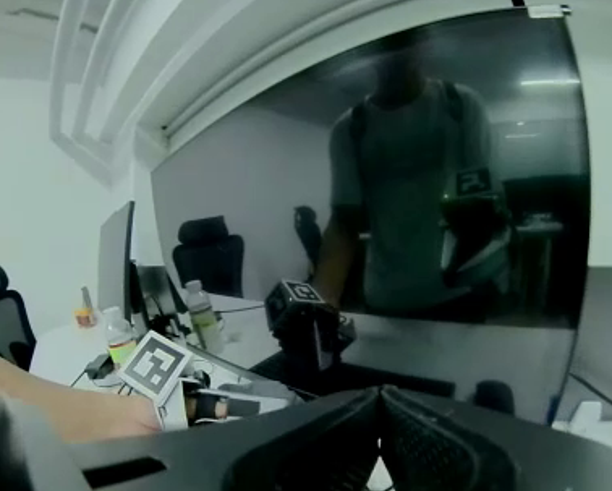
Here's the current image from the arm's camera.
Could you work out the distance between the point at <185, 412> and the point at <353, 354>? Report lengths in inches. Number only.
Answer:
7.2
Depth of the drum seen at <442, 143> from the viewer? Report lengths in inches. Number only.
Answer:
Not in frame.
